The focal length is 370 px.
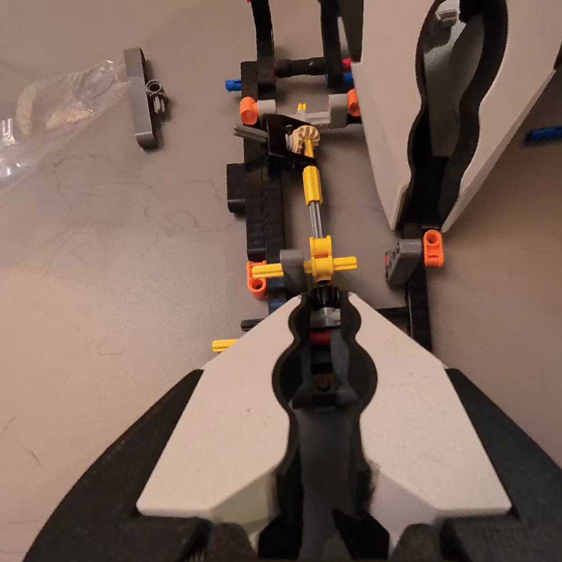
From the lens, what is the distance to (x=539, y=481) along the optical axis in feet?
0.186

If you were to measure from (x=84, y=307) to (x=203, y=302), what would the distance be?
0.048 m

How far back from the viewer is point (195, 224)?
0.582ft

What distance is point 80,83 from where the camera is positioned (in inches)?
8.28

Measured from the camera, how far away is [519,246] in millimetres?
164

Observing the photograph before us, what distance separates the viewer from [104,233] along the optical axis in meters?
0.177

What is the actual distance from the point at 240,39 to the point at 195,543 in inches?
9.22

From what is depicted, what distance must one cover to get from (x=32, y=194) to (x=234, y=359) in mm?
142

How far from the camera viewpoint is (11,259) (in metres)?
0.174

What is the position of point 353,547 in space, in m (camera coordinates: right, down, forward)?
(0.026, 0.099, 0.119)

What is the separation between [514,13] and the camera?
11.9 centimetres

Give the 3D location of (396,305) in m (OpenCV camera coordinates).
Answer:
(0.052, 0.012, 0.156)

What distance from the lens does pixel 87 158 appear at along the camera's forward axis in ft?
0.634

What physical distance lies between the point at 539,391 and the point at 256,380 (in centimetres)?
12.7

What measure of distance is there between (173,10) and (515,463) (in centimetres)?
26.3

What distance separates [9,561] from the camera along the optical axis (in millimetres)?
126

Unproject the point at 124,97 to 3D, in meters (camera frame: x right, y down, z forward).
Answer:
(-0.074, -0.085, 0.206)
